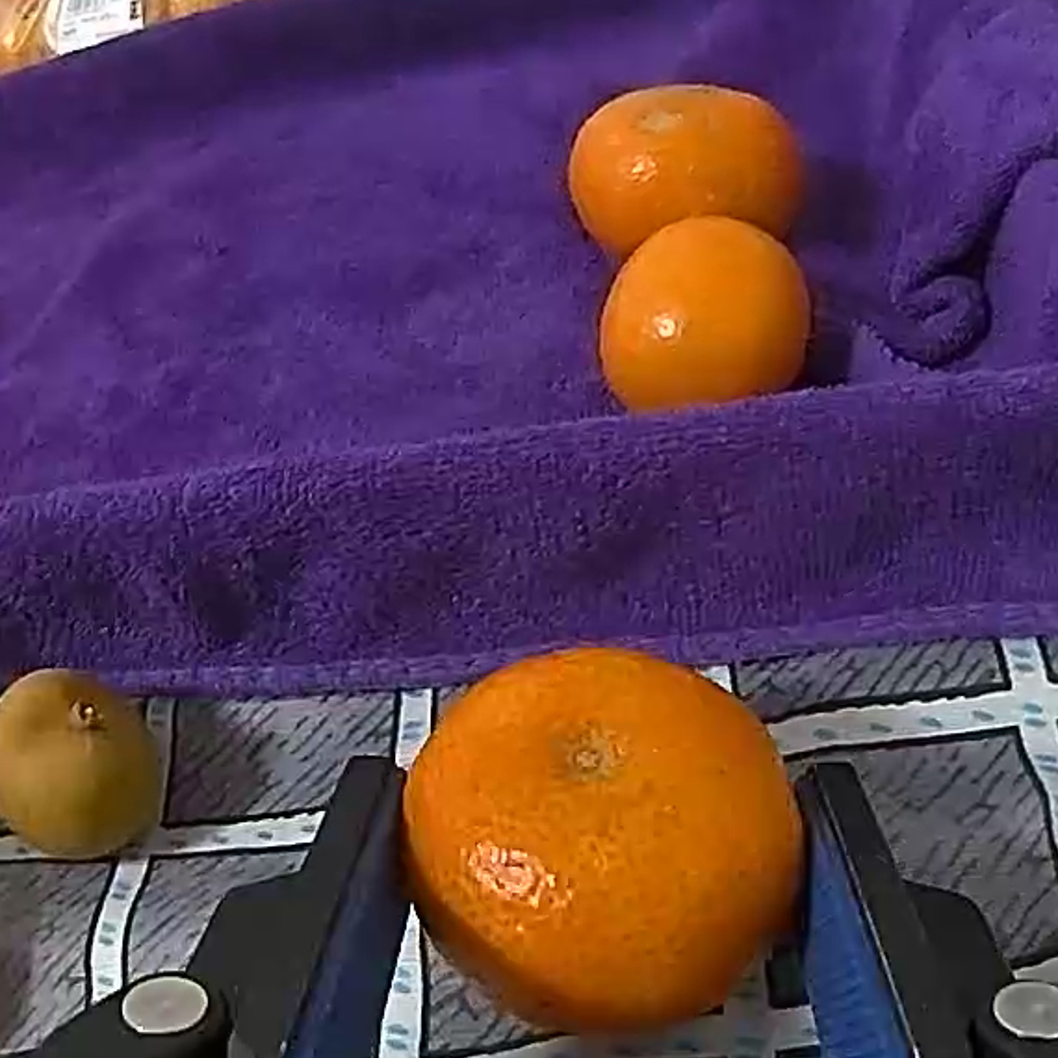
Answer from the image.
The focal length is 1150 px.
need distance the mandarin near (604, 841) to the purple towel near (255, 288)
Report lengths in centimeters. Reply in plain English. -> ~18 cm
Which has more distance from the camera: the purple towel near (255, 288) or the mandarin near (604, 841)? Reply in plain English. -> The more distant is the purple towel.
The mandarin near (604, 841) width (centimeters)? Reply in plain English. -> The mandarin near (604, 841): about 4 cm.
